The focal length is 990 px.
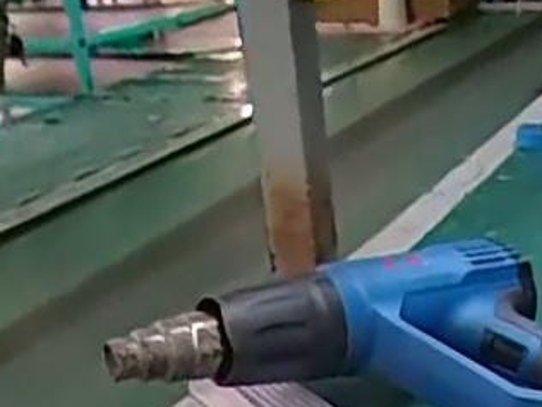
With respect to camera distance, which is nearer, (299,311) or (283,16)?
(299,311)

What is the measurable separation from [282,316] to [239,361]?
0.115ft

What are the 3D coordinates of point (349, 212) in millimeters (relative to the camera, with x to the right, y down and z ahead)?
(106, 12, 1341)

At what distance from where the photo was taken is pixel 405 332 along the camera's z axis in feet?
1.867

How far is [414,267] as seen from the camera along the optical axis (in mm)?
619

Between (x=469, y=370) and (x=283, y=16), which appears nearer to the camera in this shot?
(x=469, y=370)

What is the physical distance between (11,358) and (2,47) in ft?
1.911

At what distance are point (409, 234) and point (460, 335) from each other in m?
0.400

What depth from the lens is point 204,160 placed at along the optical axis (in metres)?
1.352

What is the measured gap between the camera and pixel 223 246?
1.036 m

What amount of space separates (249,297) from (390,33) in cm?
189.1

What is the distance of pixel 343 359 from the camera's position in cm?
58.1

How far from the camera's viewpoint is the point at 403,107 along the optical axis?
1492 mm

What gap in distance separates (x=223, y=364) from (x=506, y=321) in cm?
17.9

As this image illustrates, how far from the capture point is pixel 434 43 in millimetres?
2441

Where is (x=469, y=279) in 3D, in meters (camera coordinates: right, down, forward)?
(0.128, 0.049, 0.632)

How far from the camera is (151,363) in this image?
1.799ft

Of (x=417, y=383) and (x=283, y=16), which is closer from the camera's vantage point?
(x=417, y=383)

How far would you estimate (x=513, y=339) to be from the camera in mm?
592

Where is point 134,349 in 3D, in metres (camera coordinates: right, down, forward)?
(-0.074, 0.080, 0.547)

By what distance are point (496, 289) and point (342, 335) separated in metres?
0.122
